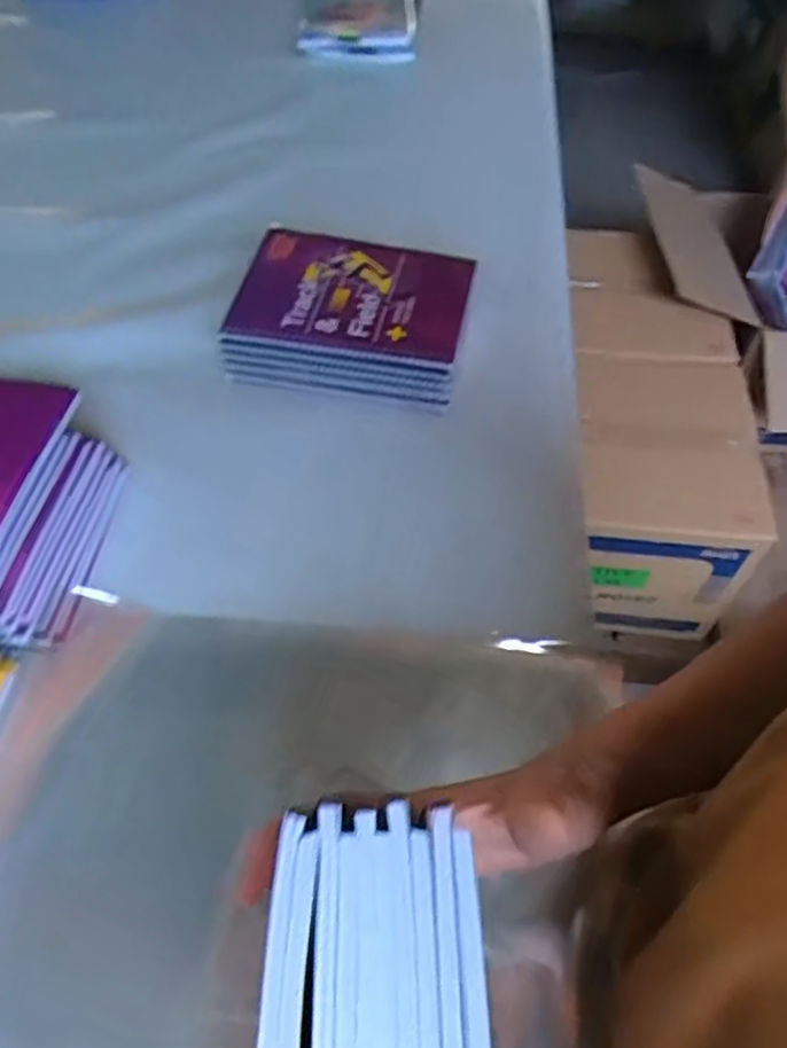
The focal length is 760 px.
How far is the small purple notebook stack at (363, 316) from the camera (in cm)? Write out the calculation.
Edges: (230, 304), (459, 341)
Real span ≈ 20.5 cm
Span in the image = √((459 − 230)² + (341 − 304)²) = 232 px
Distance from the camera = focal length × real span / span in the image = 760 × 20.5 / 232 = 67.2 cm
